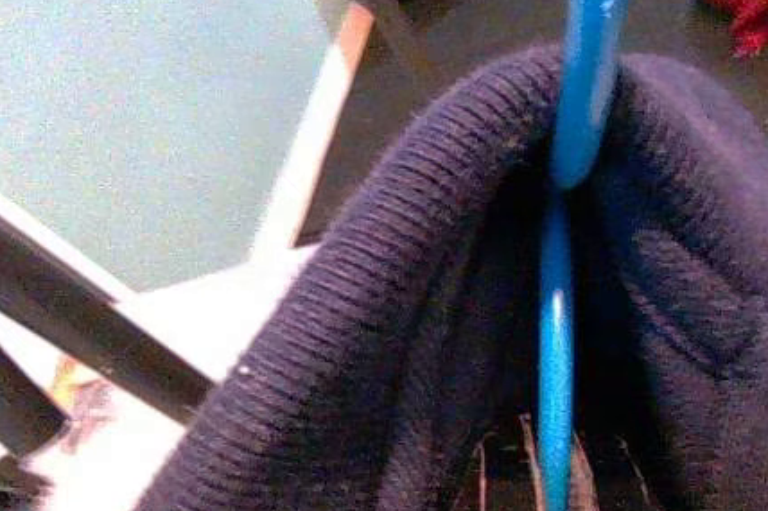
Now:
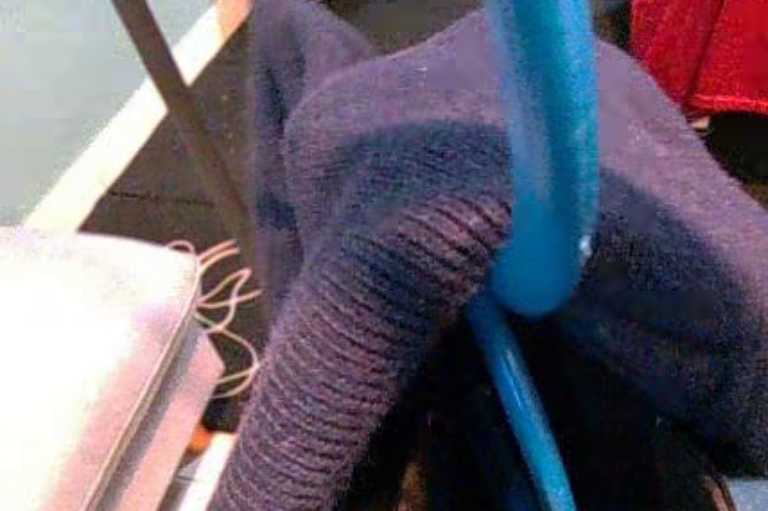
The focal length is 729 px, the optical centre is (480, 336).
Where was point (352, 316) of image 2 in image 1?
moved
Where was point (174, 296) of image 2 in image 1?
hidden
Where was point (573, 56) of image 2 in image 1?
moved
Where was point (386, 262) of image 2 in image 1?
moved
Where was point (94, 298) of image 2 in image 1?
hidden
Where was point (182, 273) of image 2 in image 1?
hidden
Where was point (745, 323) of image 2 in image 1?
moved
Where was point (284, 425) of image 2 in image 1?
moved
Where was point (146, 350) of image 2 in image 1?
hidden
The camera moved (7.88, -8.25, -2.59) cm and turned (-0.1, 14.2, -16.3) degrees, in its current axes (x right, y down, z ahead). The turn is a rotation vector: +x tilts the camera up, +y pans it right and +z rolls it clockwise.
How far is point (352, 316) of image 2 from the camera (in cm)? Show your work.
In image 1: it moved, so can't triangulate
Depth by eye ≈ 6.5 cm
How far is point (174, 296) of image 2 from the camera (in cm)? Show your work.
In image 1: hidden, so can't triangulate
Depth by eye ≈ 82.3 cm
